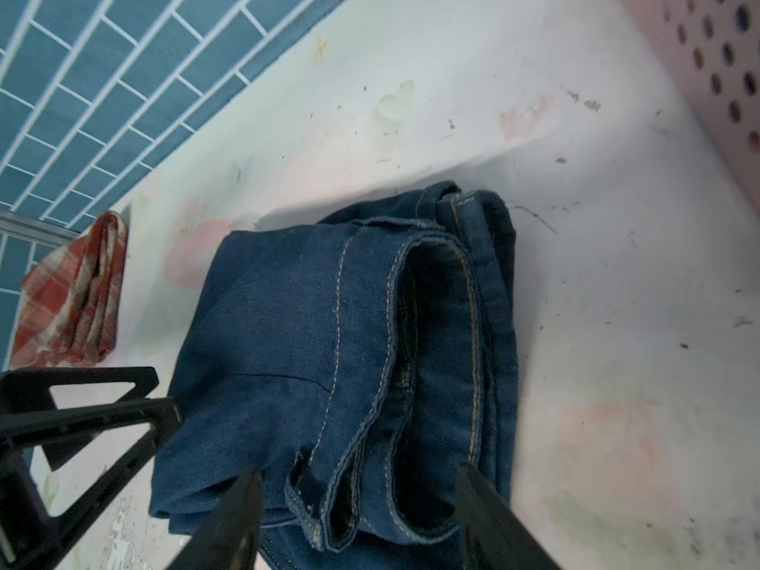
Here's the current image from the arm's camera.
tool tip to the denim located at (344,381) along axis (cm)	6
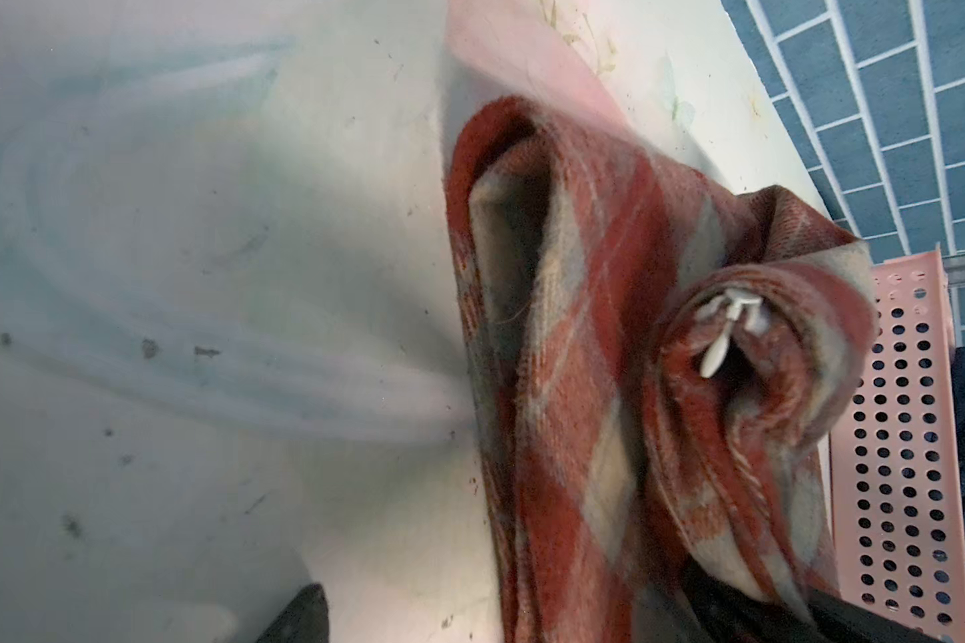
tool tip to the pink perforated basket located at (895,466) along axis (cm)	22
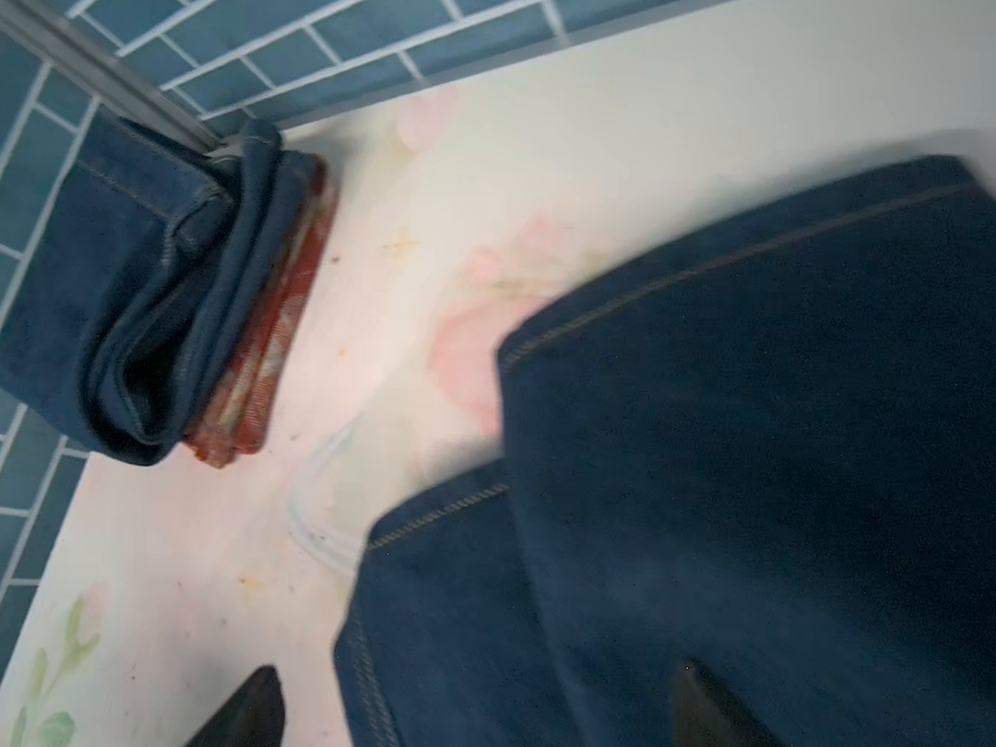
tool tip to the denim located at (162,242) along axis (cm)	28
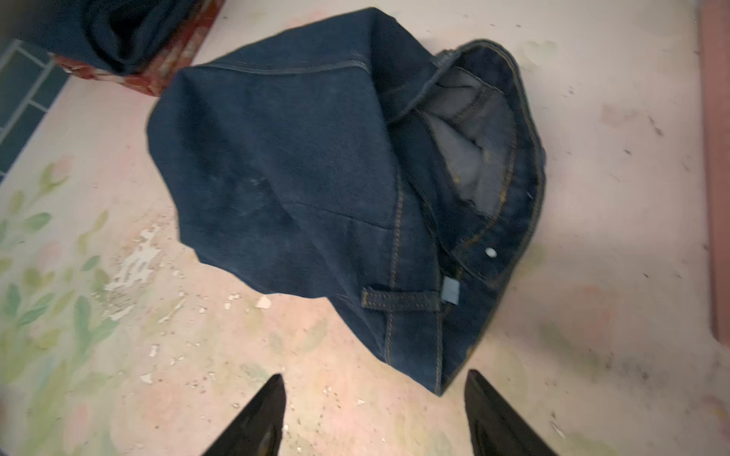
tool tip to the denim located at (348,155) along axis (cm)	13
